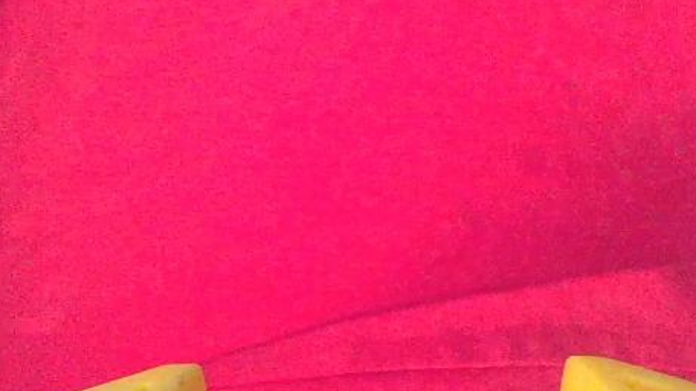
> Give the horizontal offset in the image from the fingertips to the red cloth at pixel <339, 63>. I need it in inches.
left: 0.6 in
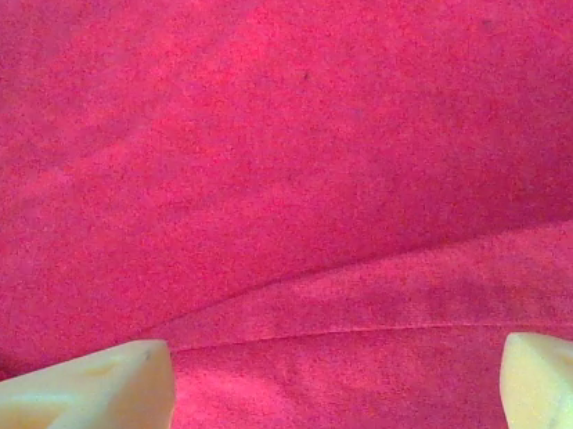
> Give the horizontal offset in the image from the fingertips to the red cloth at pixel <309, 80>. I need it in inches.
left: 0.3 in
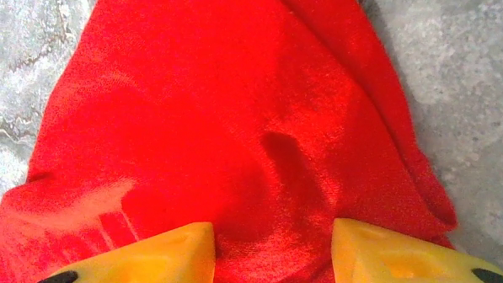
> Give the horizontal offset in the image from the fingertips to the red cloth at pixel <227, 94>. I need it in inches.
left: 0.5 in
